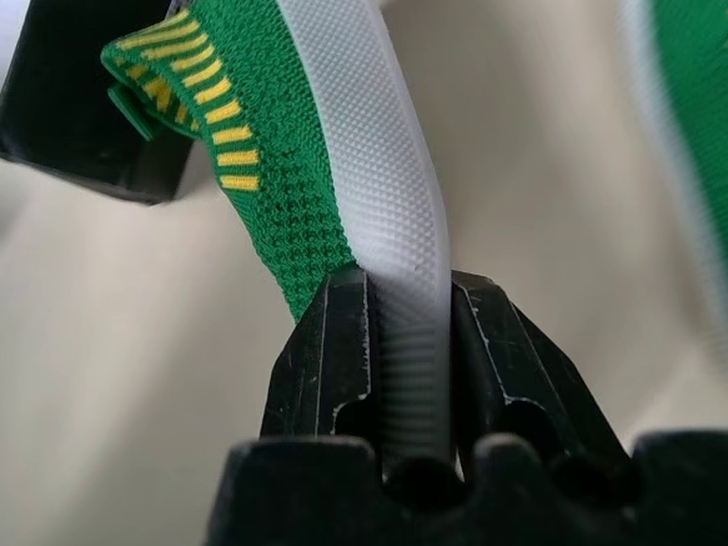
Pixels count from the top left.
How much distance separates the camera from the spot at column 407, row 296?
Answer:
Roughly 81 millimeters.
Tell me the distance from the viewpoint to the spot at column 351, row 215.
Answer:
Roughly 91 millimeters.
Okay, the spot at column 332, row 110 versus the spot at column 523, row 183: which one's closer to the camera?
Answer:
The spot at column 332, row 110.
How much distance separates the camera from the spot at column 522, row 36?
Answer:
Roughly 140 millimeters.
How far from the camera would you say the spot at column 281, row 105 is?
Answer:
Roughly 104 millimeters.
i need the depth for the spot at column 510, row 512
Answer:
Roughly 51 millimeters.
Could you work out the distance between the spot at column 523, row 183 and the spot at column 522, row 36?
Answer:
Roughly 44 millimeters.
